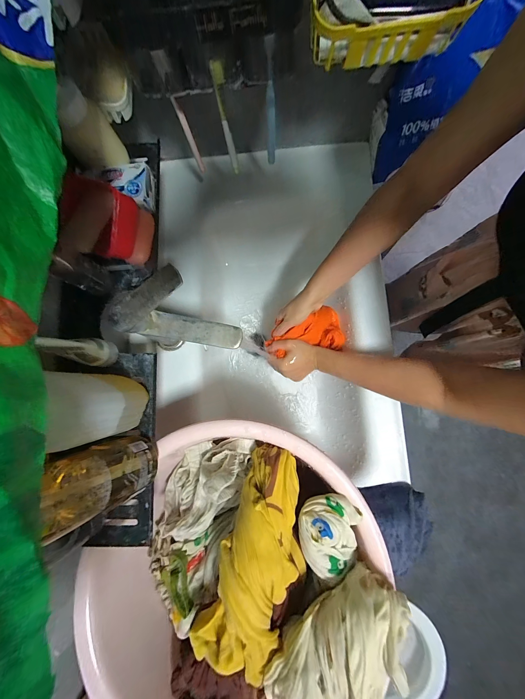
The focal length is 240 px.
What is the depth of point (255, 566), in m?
0.257
